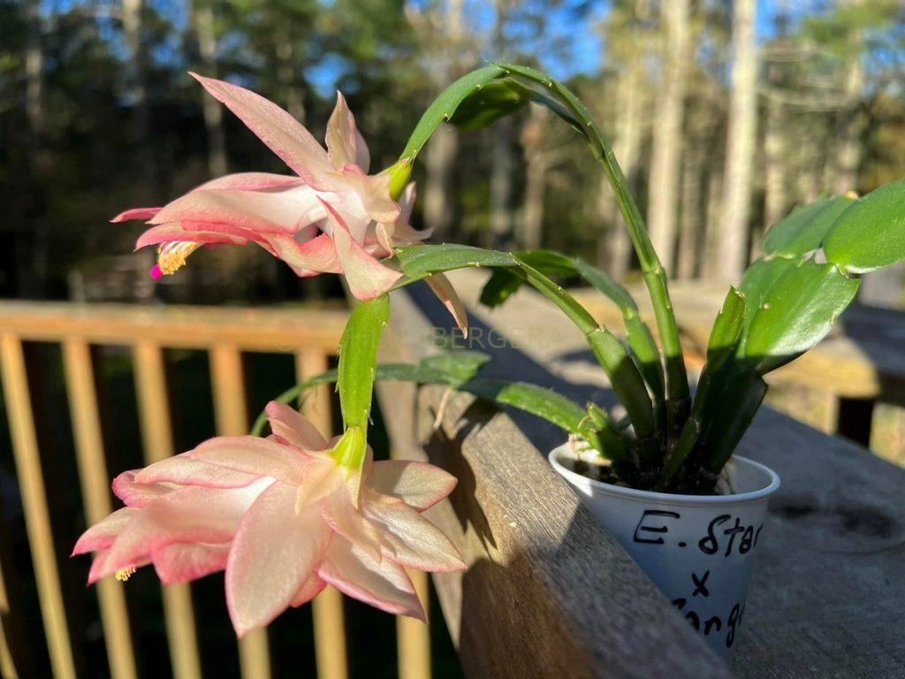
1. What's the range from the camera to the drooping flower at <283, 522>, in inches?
~9.8 in
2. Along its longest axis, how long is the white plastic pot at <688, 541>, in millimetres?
~72 mm
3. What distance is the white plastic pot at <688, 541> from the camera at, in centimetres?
~31.0 cm
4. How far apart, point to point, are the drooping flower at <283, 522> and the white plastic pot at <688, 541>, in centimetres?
~13.0 cm
